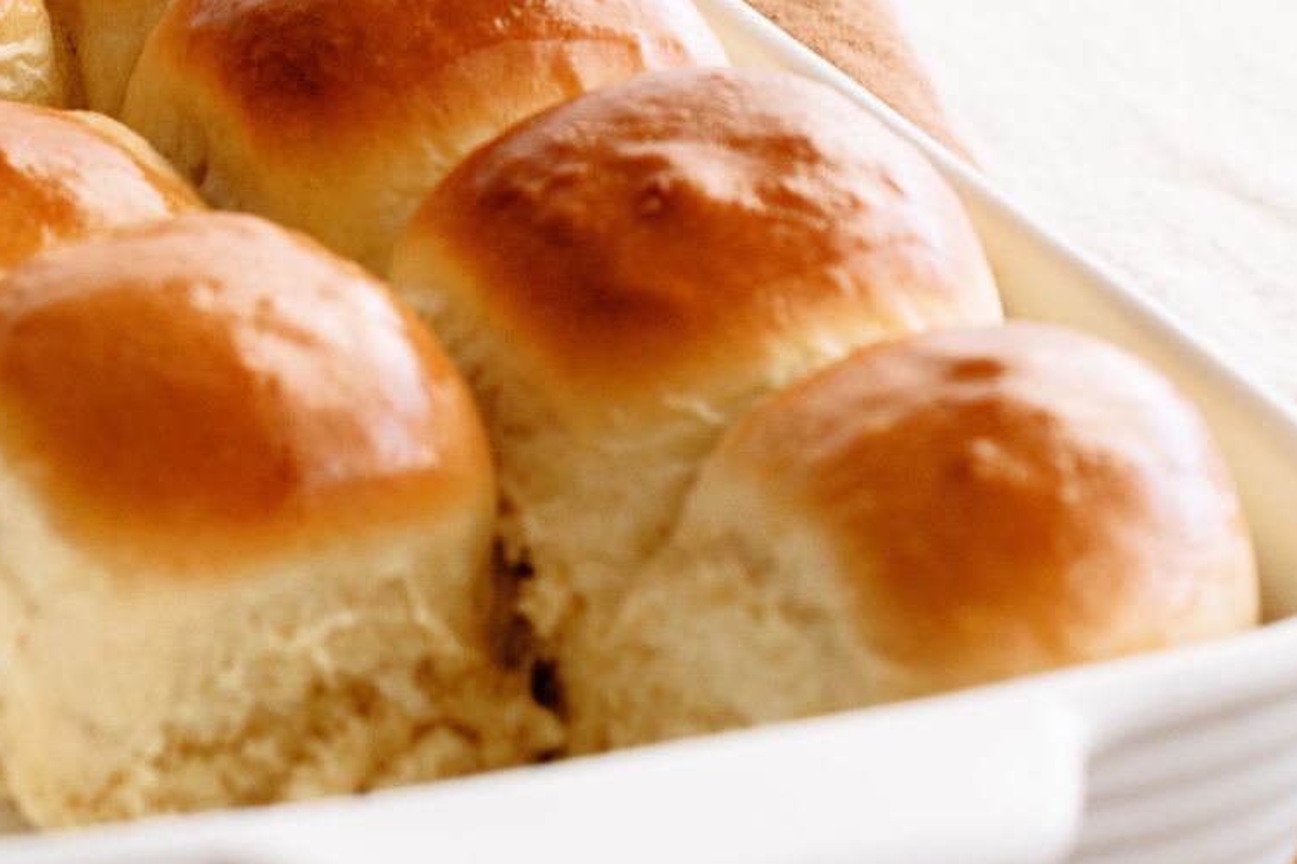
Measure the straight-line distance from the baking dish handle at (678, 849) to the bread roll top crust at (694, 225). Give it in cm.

11.2 centimetres

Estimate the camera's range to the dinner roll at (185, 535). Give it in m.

0.581 metres

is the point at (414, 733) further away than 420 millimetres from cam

yep

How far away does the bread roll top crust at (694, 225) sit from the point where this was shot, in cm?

62.7 centimetres

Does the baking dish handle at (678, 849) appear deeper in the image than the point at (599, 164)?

nope

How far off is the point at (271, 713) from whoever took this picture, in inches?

23.4 inches

